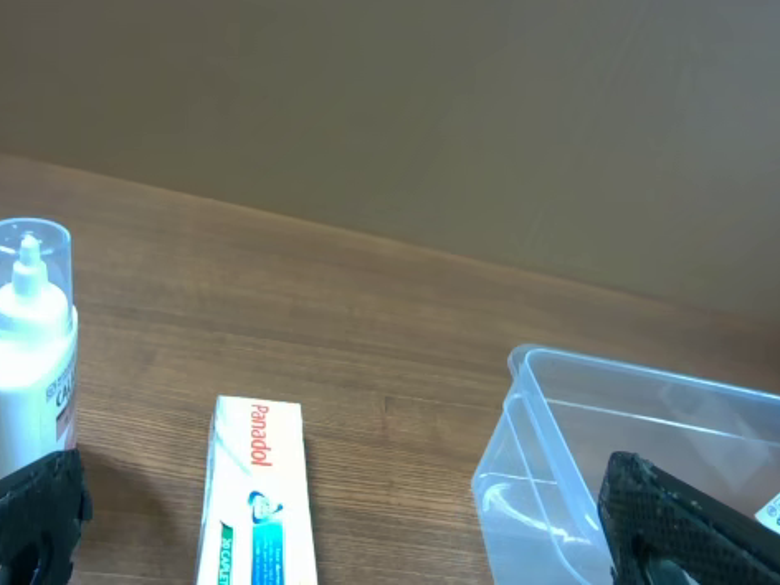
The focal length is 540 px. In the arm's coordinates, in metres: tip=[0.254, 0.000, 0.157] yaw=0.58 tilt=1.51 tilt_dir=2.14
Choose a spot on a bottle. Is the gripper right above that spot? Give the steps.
Bottle: at (27, 342)
Spot straight below the gripper: below the image
Offset right in the image ≈ -0.105 m
Offset up in the image ≈ 0.097 m
Image right, in the arm's axes = (cos(yaw), sin(yaw)) = (cos(0.58), sin(0.58)) = (0.836, 0.548)
Image up, in the arm's axes = (-sin(yaw), cos(yaw)) = (-0.548, 0.836)
Move = offset right × image right + offset up × image up = -0.105 × (0.836, 0.548) + 0.097 × (-0.548, 0.836) = (-0.141, 0.024) m
Goal = tip + move = (0.254, 0.000) + (-0.141, 0.024) = (0.113, 0.024) m
Length of the move = √((-0.141)² + 0.024²) = 0.143 m
Lined up (within 0.02 m)? 0.143 ≥ 0.02, so no
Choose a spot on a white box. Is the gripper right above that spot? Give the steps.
White box: at (255, 541)
Spot straight below the gripper: below the image
Offset right in the image ≈ -0.004 m
Offset up in the image ≈ 0.085 m
Image right, in the arm's axes = (cos(yaw), sin(yaw)) = (cos(0.58), sin(0.58)) = (0.836, 0.548)
Image up, in the arm's axes = (-sin(yaw), cos(yaw)) = (-0.548, 0.836)
Move = offset right × image right + offset up × image up = -0.004 × (0.836, 0.548) + 0.085 × (-0.548, 0.836) = (-0.050, 0.069) m
Goal = tip + move = (0.254, 0.000) + (-0.050, 0.069) = (0.204, 0.069) m
Length of the move = √((-0.050)² + 0.069²) = 0.085 m
Lined up (within 0.02 m)? 0.085 ≥ 0.02, so no
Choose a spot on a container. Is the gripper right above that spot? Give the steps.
Container: at (726, 435)
Spot straight below the gripper: below the image
Offset right in the image ≈ 0.267 m
Offset up in the image ≈ 0.176 m
Image right, in the arm's axes = (cos(yaw), sin(yaw)) = (cos(0.58), sin(0.58)) = (0.836, 0.548)
Image up, in the arm's axes = (-sin(yaw), cos(yaw)) = (-0.548, 0.836)
Move = offset right × image right + offset up × image up = 0.267 × (0.836, 0.548) + 0.176 × (-0.548, 0.836) = (0.127, 0.293) m
Goal = tip + move = (0.254, 0.000) + (0.127, 0.293) = (0.381, 0.293) m
Length of the move = √(0.127² + 0.293²) = 0.319 m
Lined up (within 0.02 m)? 0.319 ≥ 0.02, so no
